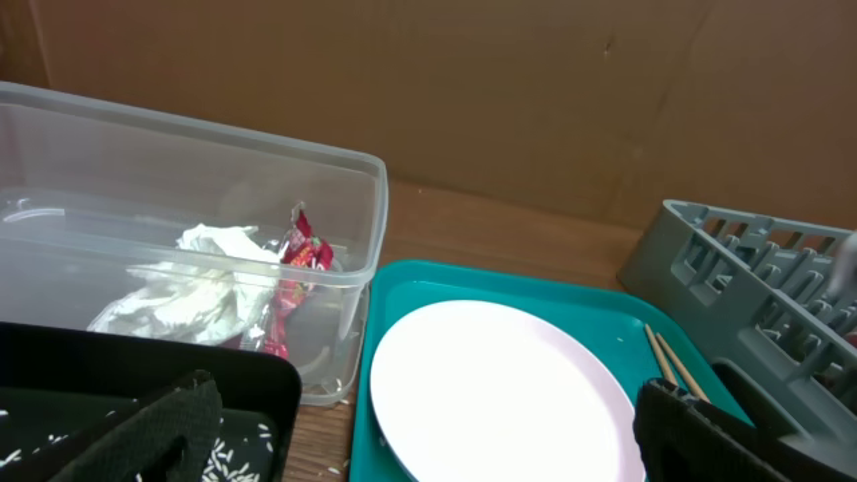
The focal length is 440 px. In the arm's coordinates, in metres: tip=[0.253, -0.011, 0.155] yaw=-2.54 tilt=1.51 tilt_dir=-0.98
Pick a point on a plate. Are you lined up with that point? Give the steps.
Plate: at (504, 407)
Going straight down, the gripper lands: below the image
Gap right in the image ≈ 0.093 m
Gap up in the image ≈ 0.139 m
Image right, in the arm's axes = (cos(yaw), sin(yaw)) = (cos(-2.54), sin(-2.54)) = (-0.824, -0.566)
Image up, in the arm's axes = (-sin(yaw), cos(yaw)) = (0.566, -0.824)
Move = gap right · image right + gap up · image up = 0.093 · (-0.824, -0.566) + 0.139 · (0.566, -0.824) = (0.002, -0.167) m
Goal = tip + move = (0.253, -0.011) + (0.002, -0.167) = (0.255, -0.178) m
Distance to move = √(0.002² + (-0.167)²) = 0.167 m
Lined up (within 0.02 m)? 0.167 ≥ 0.02, so no
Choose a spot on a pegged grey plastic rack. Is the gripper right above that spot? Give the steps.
Pegged grey plastic rack: at (727, 267)
Going straight down, the gripper lands: below the image
Gap right in the image ≈ 0.299 m
Gap up in the image ≈ 0.268 m
Image right, in the arm's axes = (cos(yaw), sin(yaw)) = (cos(-2.54), sin(-2.54)) = (-0.824, -0.566)
Image up, in the arm's axes = (-sin(yaw), cos(yaw)) = (0.566, -0.824)
Move = gap right · image right + gap up · image up = 0.299 · (-0.824, -0.566) + 0.268 · (0.566, -0.824) = (-0.095, -0.390) m
Goal = tip + move = (0.253, -0.011) + (-0.095, -0.390) = (0.158, -0.401) m
Distance to move = √((-0.095)² + (-0.390)²) = 0.401 m
Lined up (within 0.02 m)? 0.401 ≥ 0.02, so no
